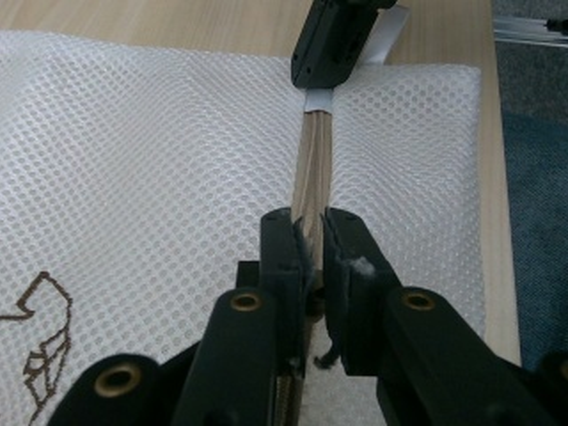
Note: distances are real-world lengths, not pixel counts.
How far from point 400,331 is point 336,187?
98 millimetres

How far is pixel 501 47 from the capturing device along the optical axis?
108.9 centimetres

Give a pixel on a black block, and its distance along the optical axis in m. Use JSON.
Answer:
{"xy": [332, 41], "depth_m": 0.159}

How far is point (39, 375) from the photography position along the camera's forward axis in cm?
13.4

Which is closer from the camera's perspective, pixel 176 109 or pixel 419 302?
pixel 419 302

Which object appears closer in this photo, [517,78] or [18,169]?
[18,169]

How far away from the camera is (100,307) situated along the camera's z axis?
14.4 centimetres

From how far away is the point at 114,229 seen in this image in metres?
0.156

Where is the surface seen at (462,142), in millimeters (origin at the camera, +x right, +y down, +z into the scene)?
(74, -29, 161)

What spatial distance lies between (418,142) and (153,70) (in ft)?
0.425

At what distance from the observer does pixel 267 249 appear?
0.272 ft

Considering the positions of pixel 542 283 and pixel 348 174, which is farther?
pixel 542 283

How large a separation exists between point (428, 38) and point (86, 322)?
211 millimetres

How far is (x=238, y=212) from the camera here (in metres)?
0.157

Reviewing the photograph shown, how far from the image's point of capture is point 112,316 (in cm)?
14.2

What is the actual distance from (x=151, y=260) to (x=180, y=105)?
7.4 cm

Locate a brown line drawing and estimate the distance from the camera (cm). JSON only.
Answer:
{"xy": [7, 354], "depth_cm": 13.7}

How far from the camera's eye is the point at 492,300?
14.5cm

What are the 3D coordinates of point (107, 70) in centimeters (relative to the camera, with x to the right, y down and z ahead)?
(-8.7, -7.0, 18.7)
